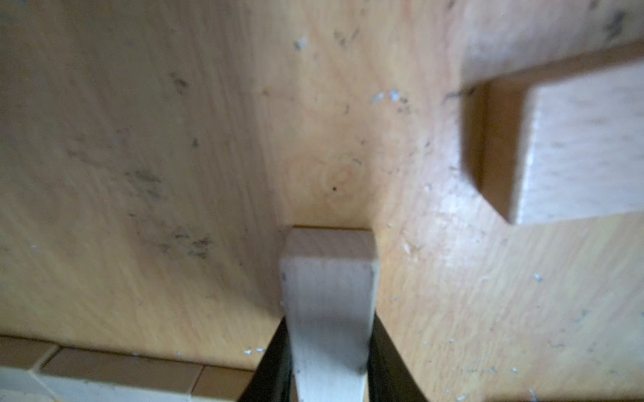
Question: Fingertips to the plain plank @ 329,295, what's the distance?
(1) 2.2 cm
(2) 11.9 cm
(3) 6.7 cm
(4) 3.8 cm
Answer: (4)

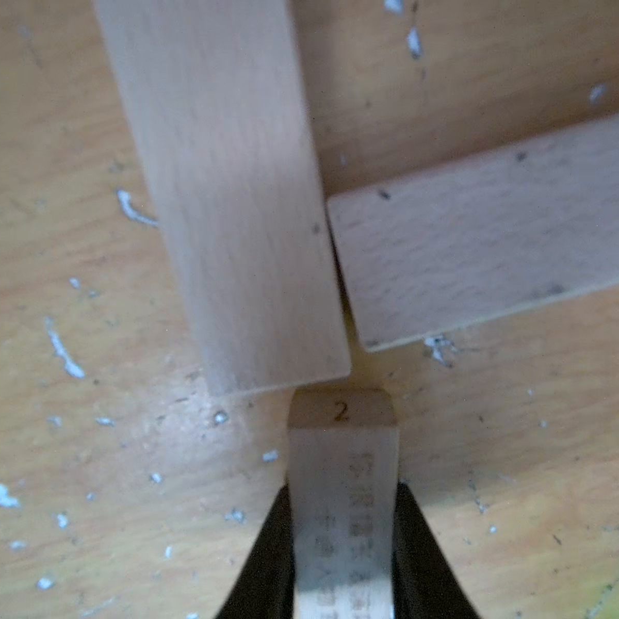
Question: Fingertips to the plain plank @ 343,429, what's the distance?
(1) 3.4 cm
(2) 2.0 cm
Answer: (1)

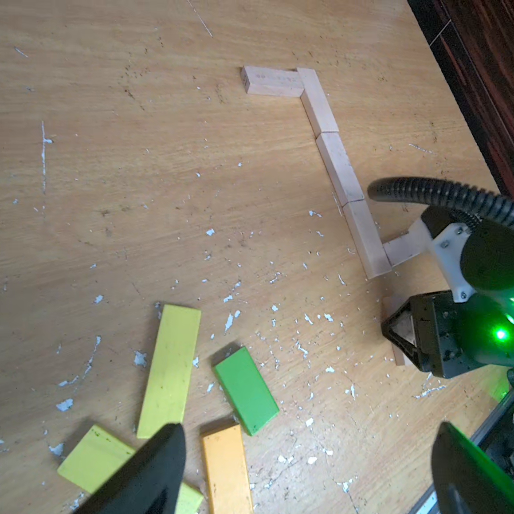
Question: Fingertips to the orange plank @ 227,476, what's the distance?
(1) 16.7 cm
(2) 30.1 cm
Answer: (1)

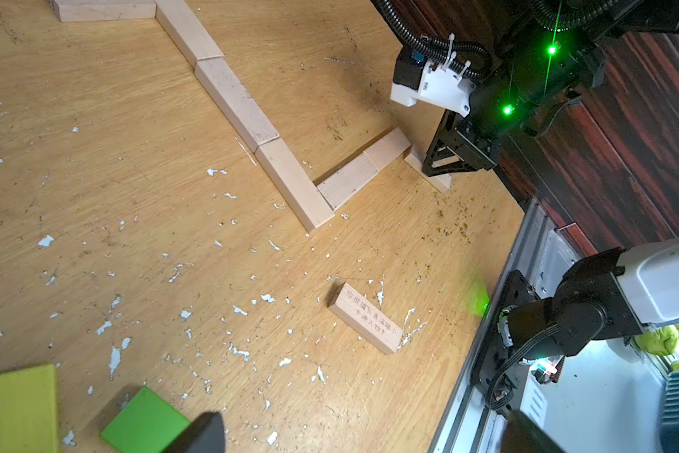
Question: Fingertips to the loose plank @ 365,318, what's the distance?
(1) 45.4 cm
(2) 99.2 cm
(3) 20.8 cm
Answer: (3)

